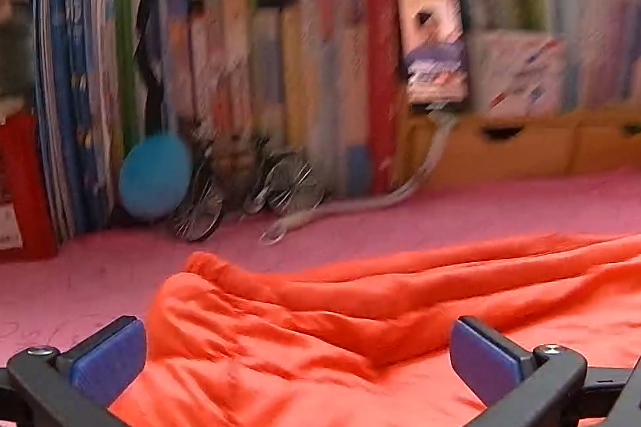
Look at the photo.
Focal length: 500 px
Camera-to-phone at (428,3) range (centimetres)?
50.5cm
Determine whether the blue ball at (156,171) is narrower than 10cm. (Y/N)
Y
